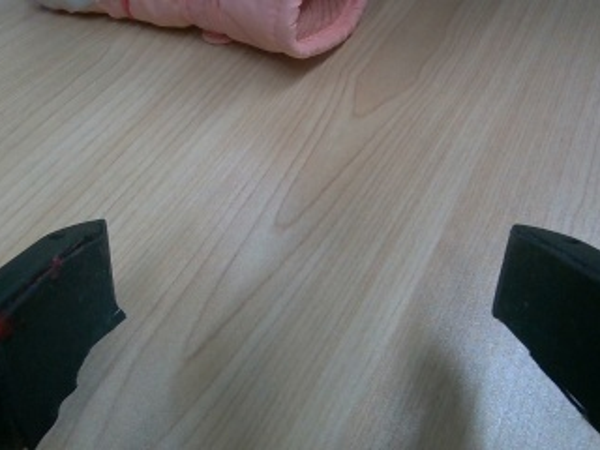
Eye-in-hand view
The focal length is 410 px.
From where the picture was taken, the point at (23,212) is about 14.3 cm away.
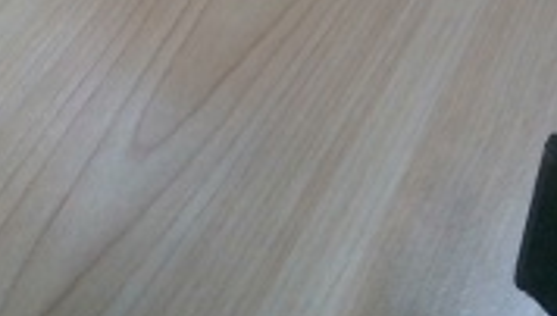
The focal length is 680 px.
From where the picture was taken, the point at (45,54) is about 14.4 cm away.
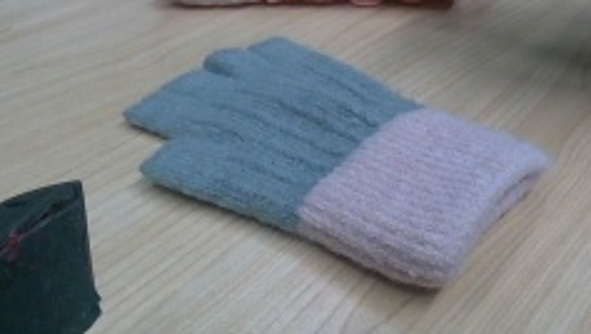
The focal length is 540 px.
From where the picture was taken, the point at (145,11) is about 34.3 cm away.
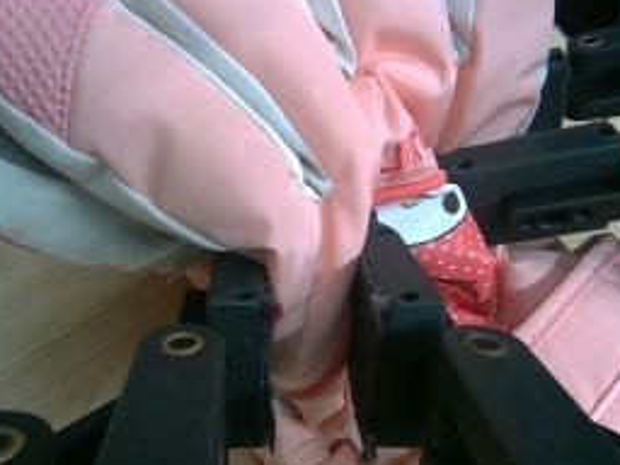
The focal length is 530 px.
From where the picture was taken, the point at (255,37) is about 7.1 cm away.
